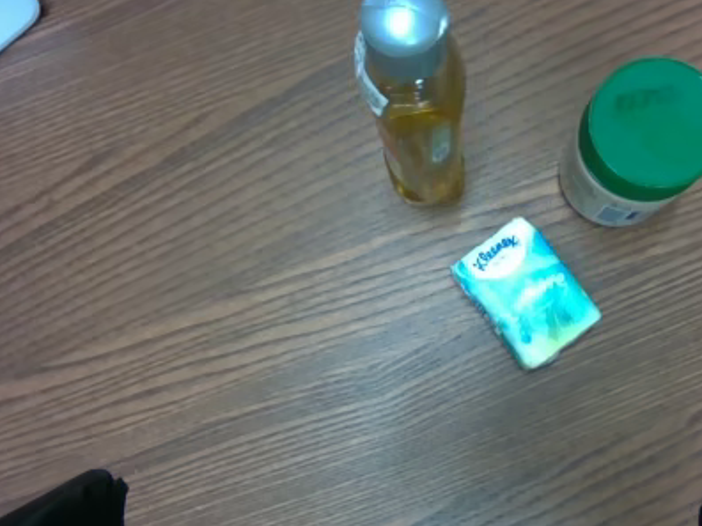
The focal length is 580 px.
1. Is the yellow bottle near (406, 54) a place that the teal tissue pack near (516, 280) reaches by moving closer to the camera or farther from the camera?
closer
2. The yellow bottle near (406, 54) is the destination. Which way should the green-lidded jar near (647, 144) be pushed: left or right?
left
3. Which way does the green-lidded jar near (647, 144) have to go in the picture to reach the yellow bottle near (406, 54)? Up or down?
up
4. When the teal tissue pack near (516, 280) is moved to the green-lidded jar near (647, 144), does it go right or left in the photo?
right
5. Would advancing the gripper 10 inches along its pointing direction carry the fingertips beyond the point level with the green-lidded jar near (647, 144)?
yep
